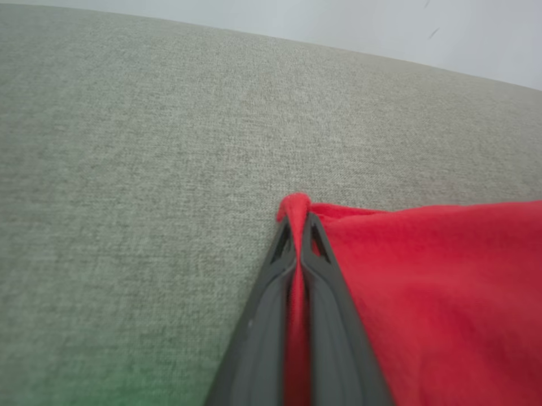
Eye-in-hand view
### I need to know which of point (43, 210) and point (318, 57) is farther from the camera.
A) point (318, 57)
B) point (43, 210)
A

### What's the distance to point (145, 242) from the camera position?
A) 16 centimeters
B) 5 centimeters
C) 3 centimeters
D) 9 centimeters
D

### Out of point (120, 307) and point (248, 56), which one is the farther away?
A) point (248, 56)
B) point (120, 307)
A

